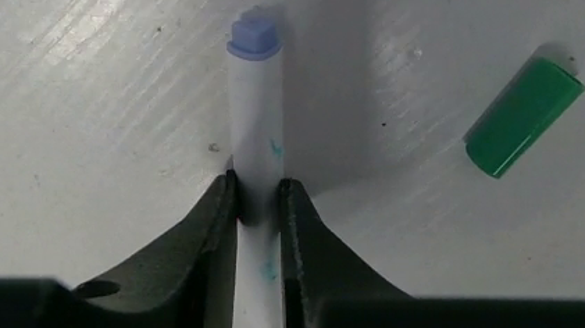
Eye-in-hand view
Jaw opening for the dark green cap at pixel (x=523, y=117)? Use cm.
1.3 cm.
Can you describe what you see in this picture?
A white marker-like stick with a blue end sits between two dark gripper fingers over a scuffed pale surface, with a green cap lying off to the right.
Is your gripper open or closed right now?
Closed around a white marker-like object
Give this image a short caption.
Gripper at a white marker
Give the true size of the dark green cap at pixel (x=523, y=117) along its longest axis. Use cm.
3.1 cm.
